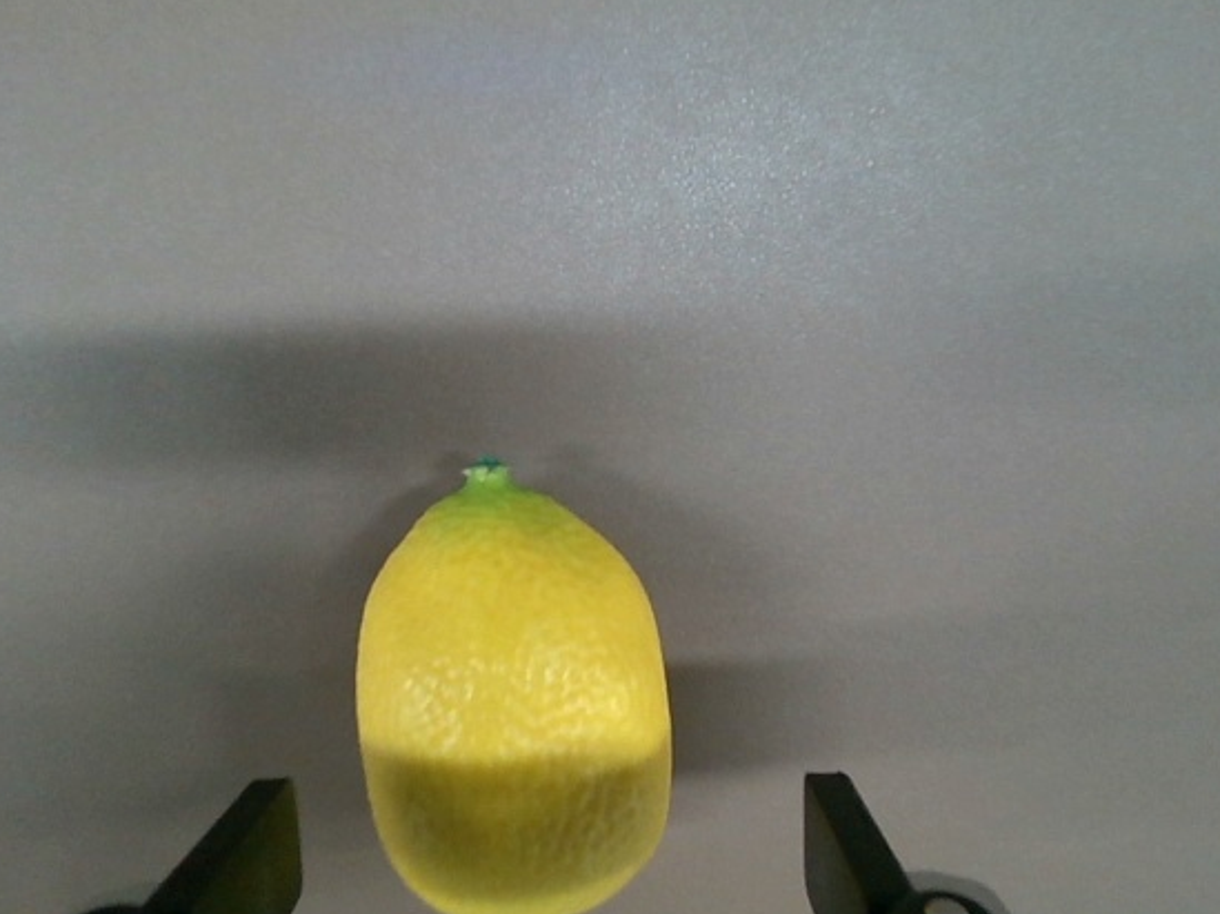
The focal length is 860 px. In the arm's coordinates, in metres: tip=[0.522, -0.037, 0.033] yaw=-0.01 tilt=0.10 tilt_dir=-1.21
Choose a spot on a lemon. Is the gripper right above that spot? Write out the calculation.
Lemon: pixel (514, 692)
Going straight down, the gripper lands at: (553, 788)
Error right in the picture ≈ -0.005 m
Error up in the picture ≈ 0.028 m
Picture right, in the arm's axes = (cos(yaw), sin(yaw)) = (cos(-0.01), sin(-0.01)) = (1.000, -0.010)
Picture up, in the arm's axes = (-sin(yaw), cos(yaw)) = (0.010, 1.000)
Move = error right * picture right + error up * picture up = -0.005 * (1.000, -0.010) + 0.028 * (0.010, 1.000) = (-0.005, 0.028) m
Goal = tip + move = (0.522, -0.037) + (-0.005, 0.028) = (0.517, -0.009) m
Length of the move = sqrt((-0.005)^2 + 0.028^2) = 0.028 m
Lined up (within 0.02 m)? 0.028 >= 0.02, so no
